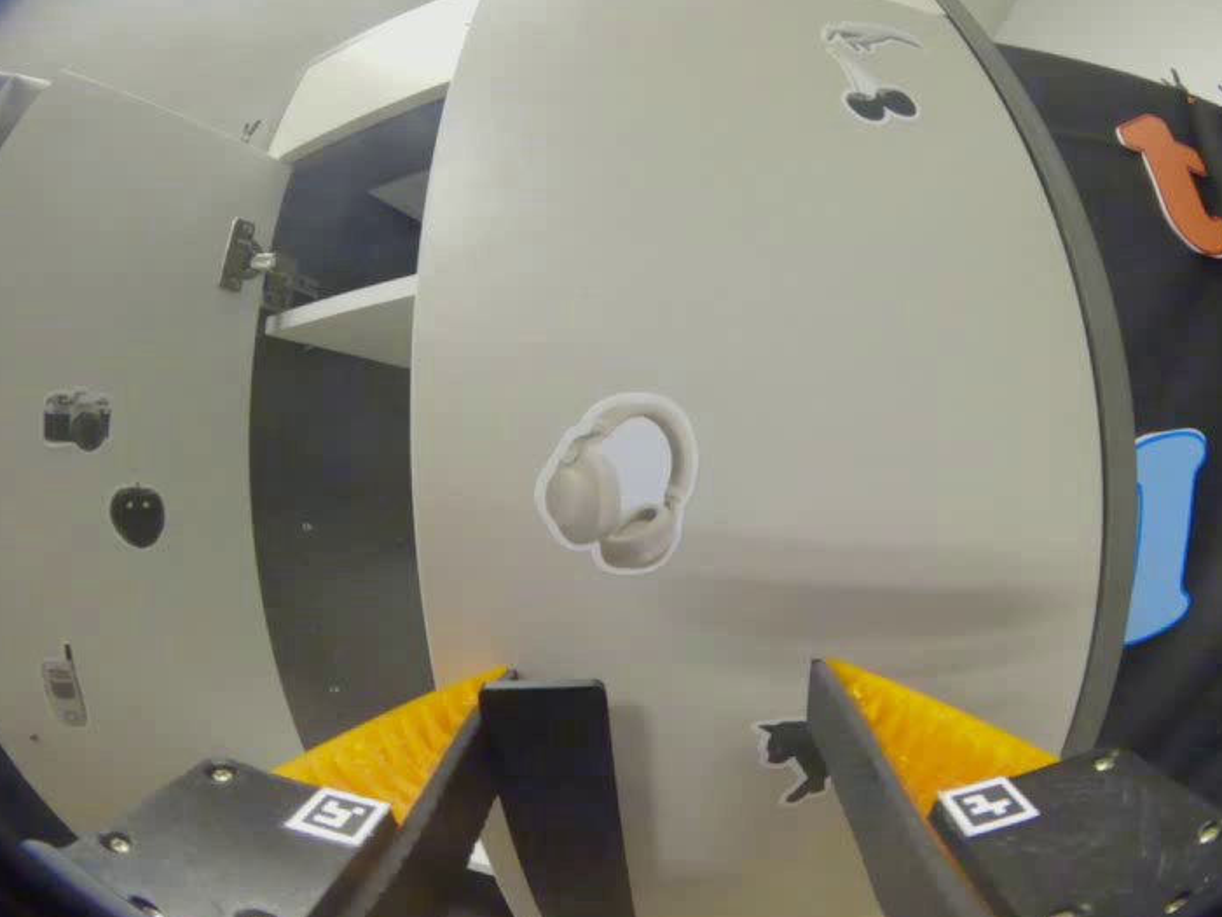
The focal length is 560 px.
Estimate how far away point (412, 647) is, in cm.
45.7
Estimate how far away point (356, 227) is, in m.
0.408
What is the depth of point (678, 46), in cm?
19.2
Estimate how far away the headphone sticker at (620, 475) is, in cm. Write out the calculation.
True size ≈ 4.7 cm
Opposite edges: (559, 439), (685, 514)
Size in pixels = √((685 - 559)² + (514 - 439)²) = 147 px
Depth = focal length · true size / size in pixels = 560 · 4.7 / 147 = 17.9 cm
